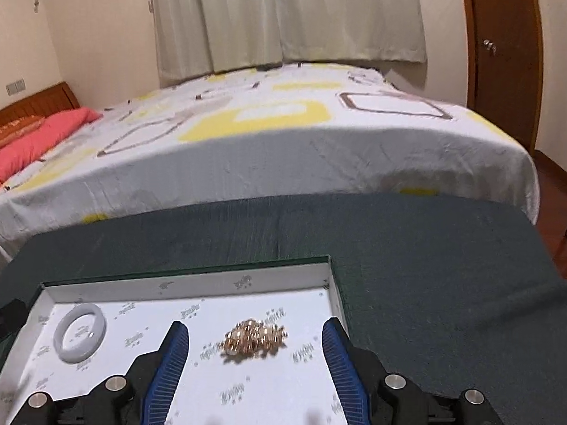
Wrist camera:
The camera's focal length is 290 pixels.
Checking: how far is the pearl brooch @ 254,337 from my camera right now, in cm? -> 21.0cm
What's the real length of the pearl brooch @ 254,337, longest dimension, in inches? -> 2.0in
